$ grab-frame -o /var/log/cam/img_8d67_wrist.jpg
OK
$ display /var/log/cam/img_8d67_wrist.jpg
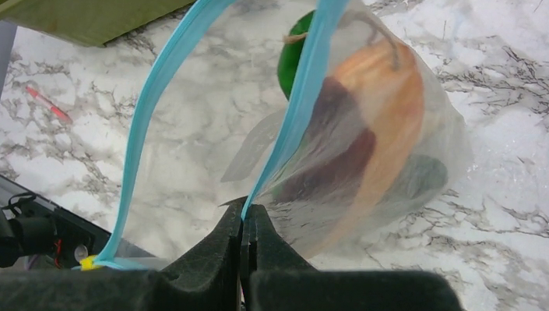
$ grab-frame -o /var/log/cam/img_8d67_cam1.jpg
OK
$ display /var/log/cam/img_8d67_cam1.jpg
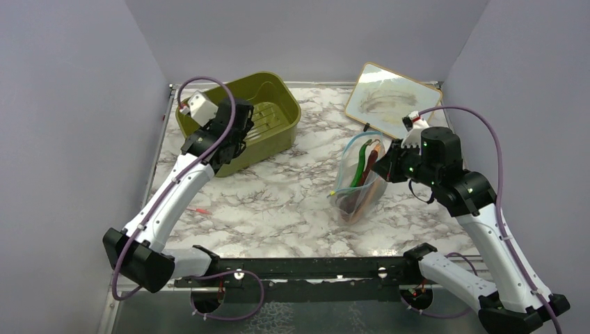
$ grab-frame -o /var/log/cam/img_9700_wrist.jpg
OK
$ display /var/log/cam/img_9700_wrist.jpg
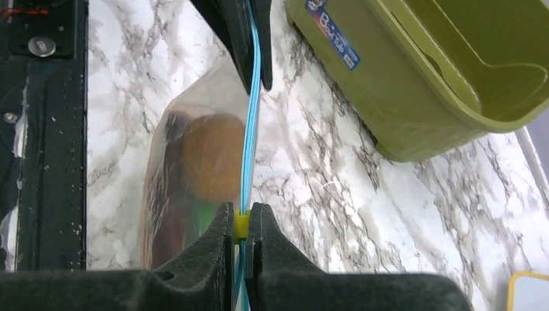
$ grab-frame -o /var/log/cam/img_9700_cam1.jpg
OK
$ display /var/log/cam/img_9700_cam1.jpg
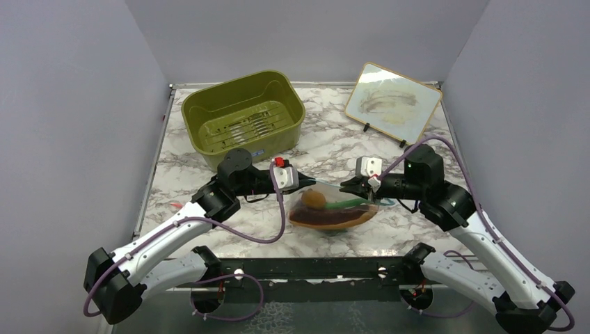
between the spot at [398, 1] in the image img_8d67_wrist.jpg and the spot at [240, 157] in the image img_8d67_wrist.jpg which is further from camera spot at [240, 157] in the image img_8d67_wrist.jpg
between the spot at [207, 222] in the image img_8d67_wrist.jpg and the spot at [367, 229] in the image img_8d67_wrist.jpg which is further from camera spot at [207, 222] in the image img_8d67_wrist.jpg
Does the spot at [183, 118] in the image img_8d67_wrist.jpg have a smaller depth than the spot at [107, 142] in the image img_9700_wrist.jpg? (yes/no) No
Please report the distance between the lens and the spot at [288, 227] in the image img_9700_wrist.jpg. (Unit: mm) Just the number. 426
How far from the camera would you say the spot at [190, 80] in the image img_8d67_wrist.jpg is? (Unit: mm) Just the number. 483
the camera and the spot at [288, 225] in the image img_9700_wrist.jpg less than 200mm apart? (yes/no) No
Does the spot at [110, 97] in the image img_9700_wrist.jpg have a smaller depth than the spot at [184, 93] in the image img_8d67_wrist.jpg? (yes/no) Yes
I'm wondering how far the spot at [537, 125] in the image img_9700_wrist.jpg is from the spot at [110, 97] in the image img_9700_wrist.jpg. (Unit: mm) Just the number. 718
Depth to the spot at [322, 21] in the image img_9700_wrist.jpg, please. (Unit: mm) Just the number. 470
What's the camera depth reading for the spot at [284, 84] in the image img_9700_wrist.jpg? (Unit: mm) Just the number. 509
